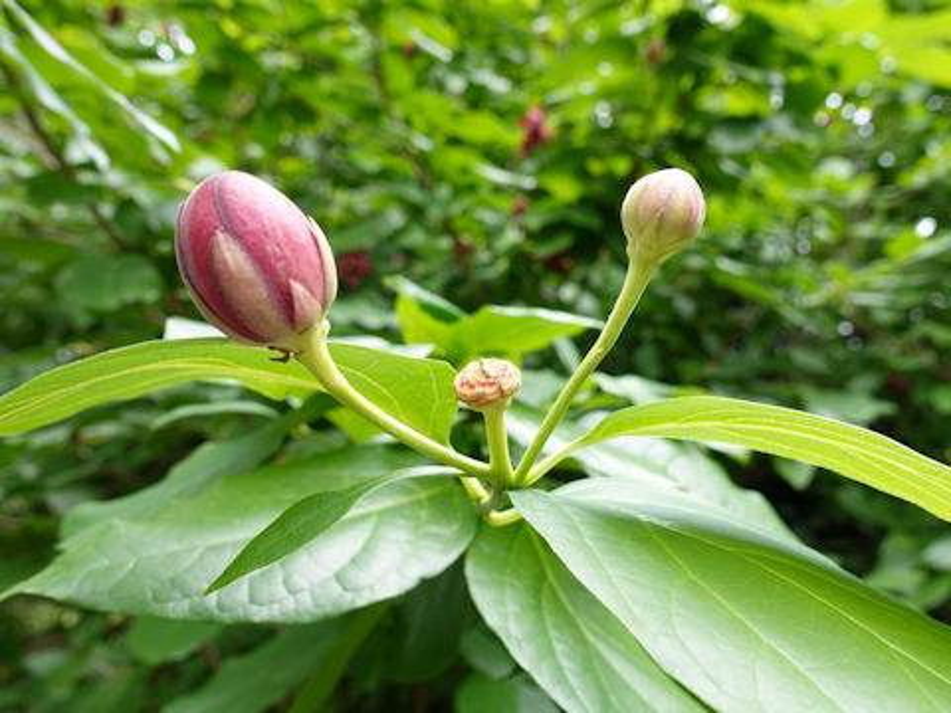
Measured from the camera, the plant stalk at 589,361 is 14.8 centimeters away.
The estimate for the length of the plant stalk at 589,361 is 4.2 centimeters.
